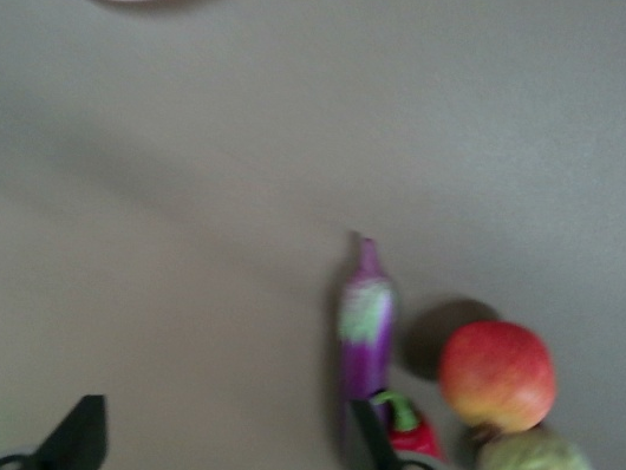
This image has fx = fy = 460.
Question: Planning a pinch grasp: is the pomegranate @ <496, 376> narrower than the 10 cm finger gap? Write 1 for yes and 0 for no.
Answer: 1

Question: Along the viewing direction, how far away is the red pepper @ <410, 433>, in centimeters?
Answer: 36.6 cm from the camera.

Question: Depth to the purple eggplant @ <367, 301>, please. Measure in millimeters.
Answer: 328 mm or so.

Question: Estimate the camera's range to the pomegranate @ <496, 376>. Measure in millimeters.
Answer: 306 mm.

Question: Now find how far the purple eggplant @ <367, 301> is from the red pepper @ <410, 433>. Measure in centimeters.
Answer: Best guess: 12.5 cm.

